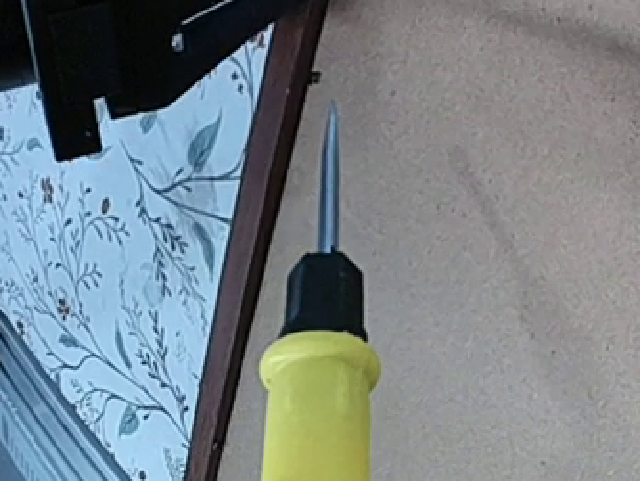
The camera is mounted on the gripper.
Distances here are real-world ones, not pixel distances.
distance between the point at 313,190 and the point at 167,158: 10.2 cm
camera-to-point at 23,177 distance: 42.8 cm
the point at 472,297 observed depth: 18.5 cm
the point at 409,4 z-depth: 18.8 cm
